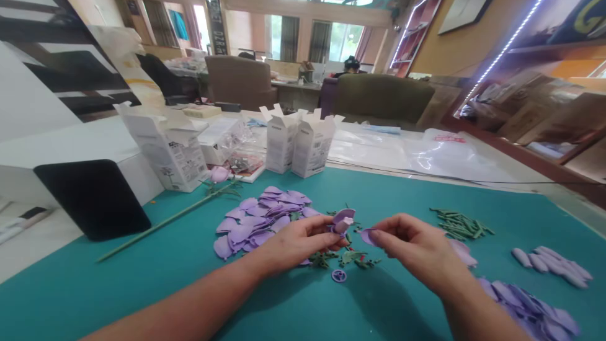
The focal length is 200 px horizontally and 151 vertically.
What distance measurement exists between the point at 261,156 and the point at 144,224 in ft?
1.17

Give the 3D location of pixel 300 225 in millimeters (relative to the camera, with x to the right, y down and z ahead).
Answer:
(-3, 96, 248)

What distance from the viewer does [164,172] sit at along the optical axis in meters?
0.43

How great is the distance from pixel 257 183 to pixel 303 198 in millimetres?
149

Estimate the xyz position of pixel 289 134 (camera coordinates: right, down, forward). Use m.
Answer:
(-0.031, -0.115, 0.484)

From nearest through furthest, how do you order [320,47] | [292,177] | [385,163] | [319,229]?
[319,229] < [292,177] < [385,163] < [320,47]

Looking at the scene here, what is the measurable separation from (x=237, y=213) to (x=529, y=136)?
3.881ft

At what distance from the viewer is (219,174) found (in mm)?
433

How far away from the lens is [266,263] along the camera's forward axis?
209mm

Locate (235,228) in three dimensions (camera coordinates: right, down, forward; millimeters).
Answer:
(-122, 141, 351)

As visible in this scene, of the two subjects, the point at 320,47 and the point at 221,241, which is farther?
the point at 320,47

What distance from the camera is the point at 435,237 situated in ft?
0.66

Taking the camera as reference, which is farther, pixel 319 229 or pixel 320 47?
pixel 320 47

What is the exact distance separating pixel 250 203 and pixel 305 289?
24.6cm

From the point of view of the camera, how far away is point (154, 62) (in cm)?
249.7

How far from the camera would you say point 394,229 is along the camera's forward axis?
0.25 metres

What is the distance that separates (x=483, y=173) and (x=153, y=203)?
103.0 centimetres

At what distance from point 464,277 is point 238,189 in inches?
17.77

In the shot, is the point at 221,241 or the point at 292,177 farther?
the point at 292,177

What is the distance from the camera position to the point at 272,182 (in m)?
0.54

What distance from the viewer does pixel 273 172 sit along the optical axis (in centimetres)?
58.1

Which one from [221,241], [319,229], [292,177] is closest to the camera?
[319,229]

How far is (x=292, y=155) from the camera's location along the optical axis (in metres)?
0.55
